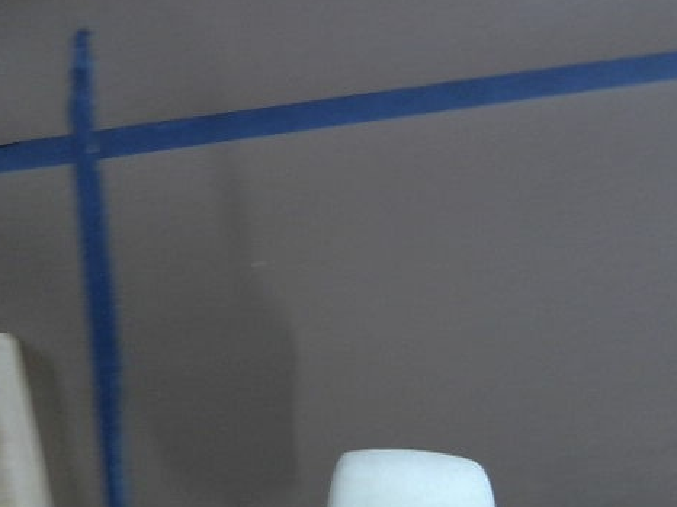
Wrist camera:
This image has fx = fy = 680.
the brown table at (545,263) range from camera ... 0.234 m
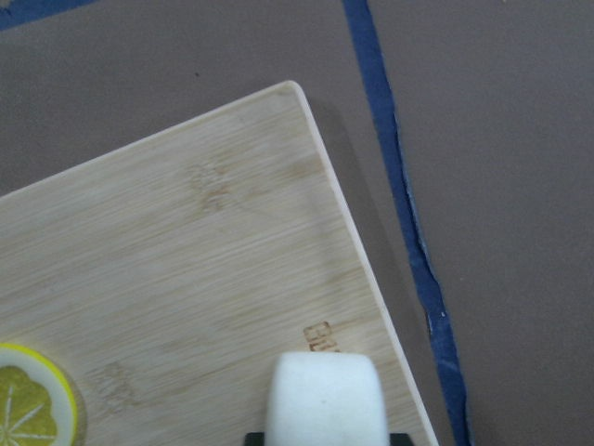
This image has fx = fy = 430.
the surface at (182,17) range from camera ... 0.165 m
